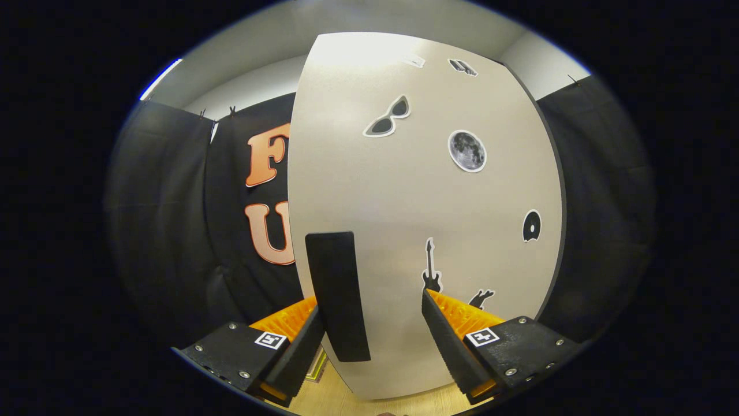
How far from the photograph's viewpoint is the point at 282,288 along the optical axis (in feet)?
2.090

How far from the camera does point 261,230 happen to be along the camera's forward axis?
2.104 feet

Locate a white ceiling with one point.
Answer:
(260, 58)

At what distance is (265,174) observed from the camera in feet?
2.138

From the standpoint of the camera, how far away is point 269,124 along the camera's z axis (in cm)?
67.9

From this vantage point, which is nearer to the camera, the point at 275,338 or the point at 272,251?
the point at 275,338

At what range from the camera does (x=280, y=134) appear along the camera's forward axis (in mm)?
665

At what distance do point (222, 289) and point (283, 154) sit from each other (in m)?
0.745

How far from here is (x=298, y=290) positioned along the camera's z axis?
2.076 feet

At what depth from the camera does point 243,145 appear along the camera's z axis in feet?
2.216

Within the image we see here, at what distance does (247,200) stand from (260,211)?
89 millimetres

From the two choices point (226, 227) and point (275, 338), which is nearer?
point (275, 338)

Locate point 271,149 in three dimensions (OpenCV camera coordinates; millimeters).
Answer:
(-432, -314, 659)

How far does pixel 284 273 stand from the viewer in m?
0.638

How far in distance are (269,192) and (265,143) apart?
266 mm

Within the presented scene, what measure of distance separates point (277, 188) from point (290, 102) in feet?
1.673

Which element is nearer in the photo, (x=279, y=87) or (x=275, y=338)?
(x=275, y=338)

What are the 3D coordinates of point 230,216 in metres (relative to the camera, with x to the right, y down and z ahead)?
(-0.627, 0.007, 0.649)

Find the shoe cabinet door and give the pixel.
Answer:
(427,190)
